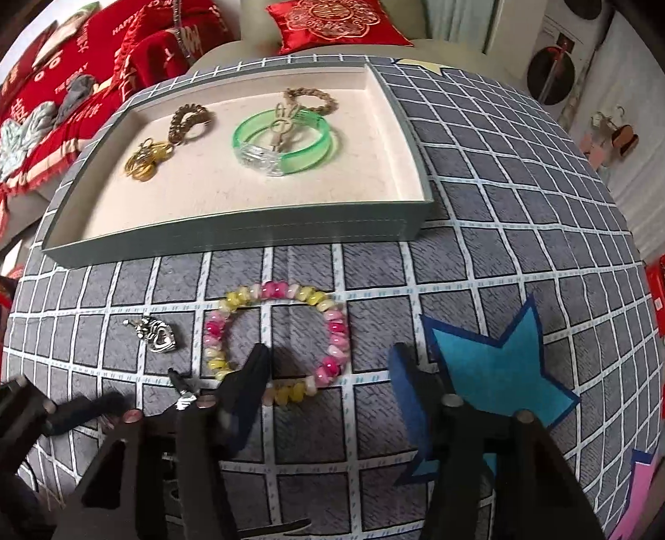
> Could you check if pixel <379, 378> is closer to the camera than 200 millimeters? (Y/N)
Y
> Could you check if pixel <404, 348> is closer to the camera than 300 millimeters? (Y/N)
Y
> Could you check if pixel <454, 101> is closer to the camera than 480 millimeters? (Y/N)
Y
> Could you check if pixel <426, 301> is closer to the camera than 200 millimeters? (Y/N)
Y
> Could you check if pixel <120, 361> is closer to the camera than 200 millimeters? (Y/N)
Y
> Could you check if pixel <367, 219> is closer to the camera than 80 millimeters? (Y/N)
N
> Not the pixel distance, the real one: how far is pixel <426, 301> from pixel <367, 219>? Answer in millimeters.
54 millimeters
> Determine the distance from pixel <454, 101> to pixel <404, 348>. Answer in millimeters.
301 millimeters
